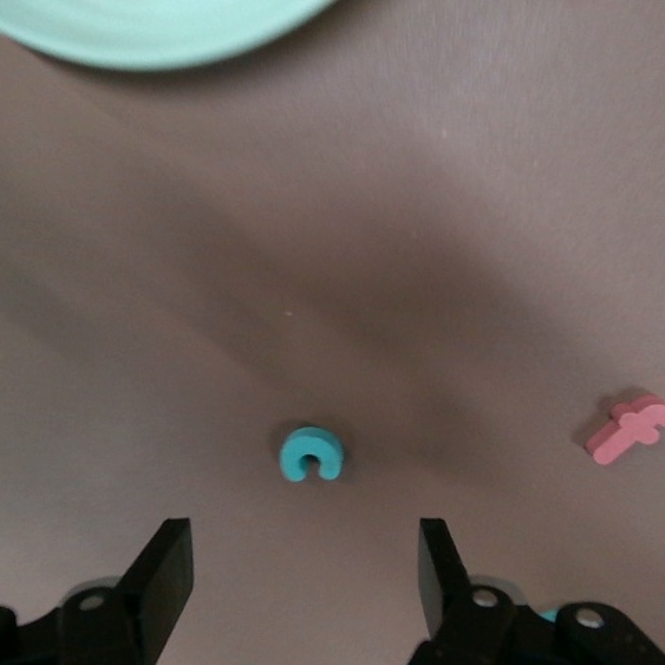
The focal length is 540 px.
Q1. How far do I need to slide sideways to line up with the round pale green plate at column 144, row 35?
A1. 0.046 meters left

